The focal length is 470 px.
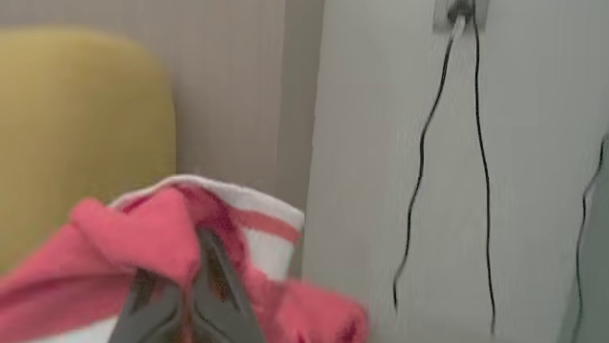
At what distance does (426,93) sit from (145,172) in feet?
1.94

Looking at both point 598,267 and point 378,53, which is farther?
point 378,53

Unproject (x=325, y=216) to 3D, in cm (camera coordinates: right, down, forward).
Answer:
(4.5, 10.3, 111.4)

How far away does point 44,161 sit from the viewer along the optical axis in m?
0.57

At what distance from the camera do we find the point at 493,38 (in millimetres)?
985

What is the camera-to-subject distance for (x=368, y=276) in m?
1.11

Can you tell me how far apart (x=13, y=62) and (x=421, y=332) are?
608 mm

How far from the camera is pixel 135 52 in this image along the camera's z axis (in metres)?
0.73

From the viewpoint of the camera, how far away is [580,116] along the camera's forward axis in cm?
97.5

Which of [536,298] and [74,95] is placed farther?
[536,298]

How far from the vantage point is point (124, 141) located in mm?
676

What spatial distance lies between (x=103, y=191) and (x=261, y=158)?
0.29 meters

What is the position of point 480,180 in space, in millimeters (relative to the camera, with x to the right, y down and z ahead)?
(336, 19, 1031)

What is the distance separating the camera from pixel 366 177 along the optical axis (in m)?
1.08

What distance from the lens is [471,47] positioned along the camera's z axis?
3.266 ft

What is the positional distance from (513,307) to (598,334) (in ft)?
0.62

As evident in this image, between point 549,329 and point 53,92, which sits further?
point 549,329

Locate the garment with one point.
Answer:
[136,231]
